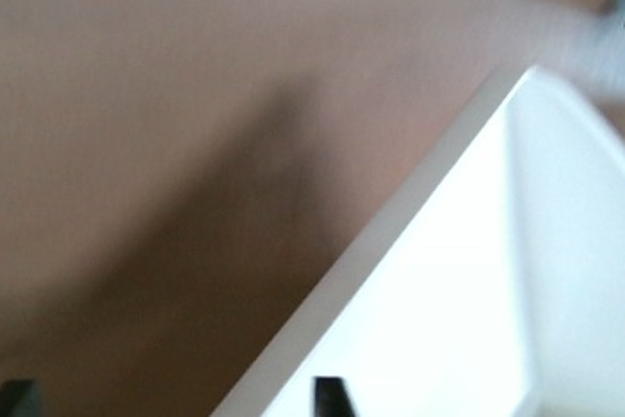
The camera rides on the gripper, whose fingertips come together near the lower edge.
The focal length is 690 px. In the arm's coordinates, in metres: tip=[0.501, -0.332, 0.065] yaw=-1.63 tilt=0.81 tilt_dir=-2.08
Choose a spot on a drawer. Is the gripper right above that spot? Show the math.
Drawer: at (536, 248)
Where the gripper would land: (24, 286)
Offset right in the image ≈ 0.198 m
Offset up in the image ≈ -0.040 m (measured in the arm's xy plane; from this camera angle, the point appears above the landing spot)
Image right, in the arm's axes = (cos(yaw), sin(yaw)) = (cos(-1.63), sin(-1.63)) = (-0.059, -0.998)
Image up, in the arm's axes = (-sin(yaw), cos(yaw)) = (0.998, -0.059)
Move = offset right · image right + offset up · image up = 0.198 · (-0.059, -0.998) + (-0.040) · (0.998, -0.059) = (-0.052, -0.195) m
New position = tip + move = (0.501, -0.332) + (-0.052, -0.195) = (0.449, -0.527) m
Length of the move = √((-0.052)² + (-0.195)²) = 0.202 m
Lined up (within 0.02 m)? 0.202 ≥ 0.02, so no
